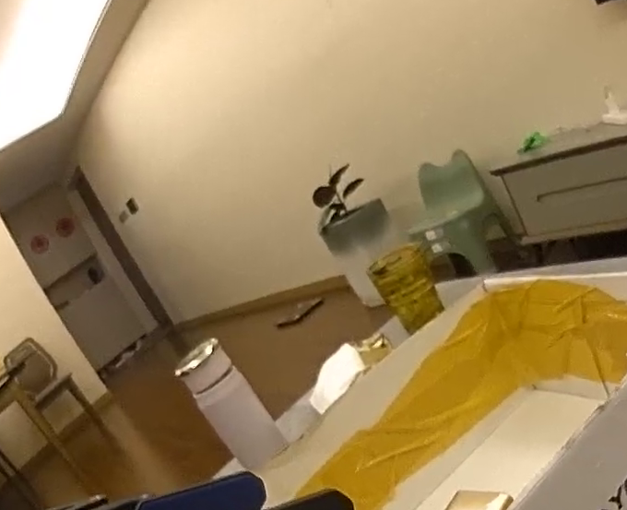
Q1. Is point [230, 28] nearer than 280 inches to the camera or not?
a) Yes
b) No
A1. a

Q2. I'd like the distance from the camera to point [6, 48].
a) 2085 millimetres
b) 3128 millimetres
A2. b

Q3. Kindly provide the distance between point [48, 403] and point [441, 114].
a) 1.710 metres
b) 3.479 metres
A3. b

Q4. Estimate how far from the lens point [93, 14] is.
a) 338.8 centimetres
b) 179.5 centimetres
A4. a

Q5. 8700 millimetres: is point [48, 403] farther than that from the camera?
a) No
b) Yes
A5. a

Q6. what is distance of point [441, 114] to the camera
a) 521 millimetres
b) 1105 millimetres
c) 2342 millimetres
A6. c

